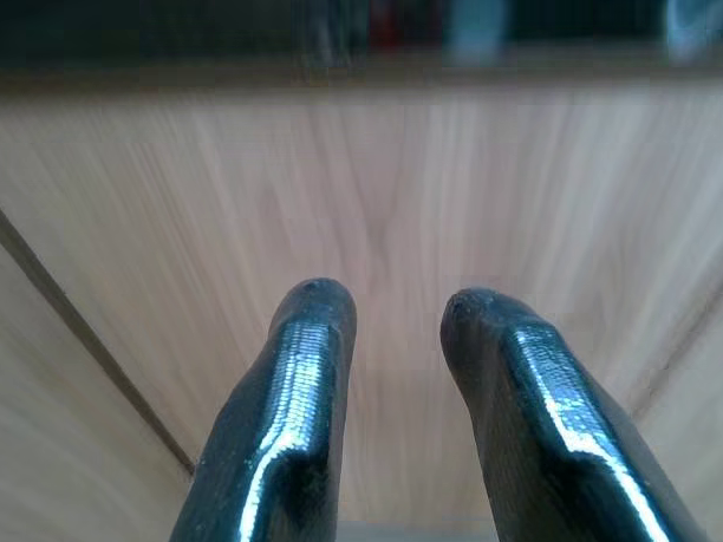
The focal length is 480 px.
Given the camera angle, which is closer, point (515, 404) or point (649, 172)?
point (515, 404)

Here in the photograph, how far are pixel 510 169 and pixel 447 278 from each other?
0.096 metres

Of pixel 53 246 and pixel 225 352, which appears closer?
pixel 53 246

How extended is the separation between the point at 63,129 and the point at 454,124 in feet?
0.735

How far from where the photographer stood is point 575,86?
0.758 ft

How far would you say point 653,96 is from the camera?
231mm

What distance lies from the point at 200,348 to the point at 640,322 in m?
0.377

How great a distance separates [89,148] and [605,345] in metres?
0.399

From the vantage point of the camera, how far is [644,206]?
0.282 meters

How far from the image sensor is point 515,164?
26.8cm

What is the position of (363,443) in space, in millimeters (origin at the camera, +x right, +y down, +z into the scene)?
(2, 199, 549)

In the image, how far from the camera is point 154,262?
1.191ft

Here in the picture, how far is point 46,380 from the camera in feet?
1.280

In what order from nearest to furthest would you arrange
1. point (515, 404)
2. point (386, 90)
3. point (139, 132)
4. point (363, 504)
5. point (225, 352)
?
point (515, 404), point (386, 90), point (139, 132), point (225, 352), point (363, 504)

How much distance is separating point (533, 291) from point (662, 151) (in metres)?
0.125

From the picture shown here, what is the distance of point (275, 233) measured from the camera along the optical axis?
1.064 feet

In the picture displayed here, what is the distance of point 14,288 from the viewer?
1.170 feet

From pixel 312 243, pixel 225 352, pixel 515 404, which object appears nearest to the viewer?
pixel 515 404

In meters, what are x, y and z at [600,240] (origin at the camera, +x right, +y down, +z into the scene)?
(0.154, -0.020, 0.304)

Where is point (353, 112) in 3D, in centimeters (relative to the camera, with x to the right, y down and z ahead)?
(-0.4, -8.4, 25.2)

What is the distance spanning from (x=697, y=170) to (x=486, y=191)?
0.115 meters

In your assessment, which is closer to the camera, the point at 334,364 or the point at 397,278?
the point at 334,364

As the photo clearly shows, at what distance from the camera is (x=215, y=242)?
13.31 inches
